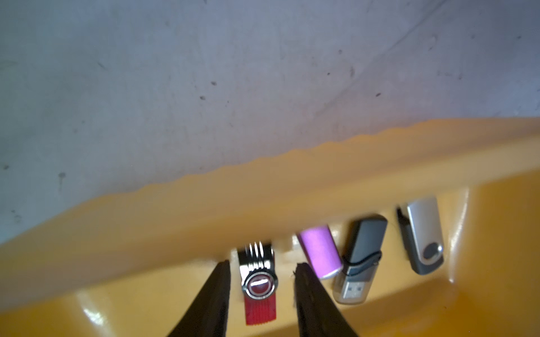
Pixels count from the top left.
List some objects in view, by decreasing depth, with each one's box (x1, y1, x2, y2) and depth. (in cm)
- silver usb flash drive: [333, 215, 387, 304]; 10.2 cm
- silver usb flash drive: [397, 196, 444, 275]; 10.1 cm
- purple usb flash drive: [297, 225, 343, 279]; 9.6 cm
- red usb flash drive: [238, 242, 278, 325]; 9.5 cm

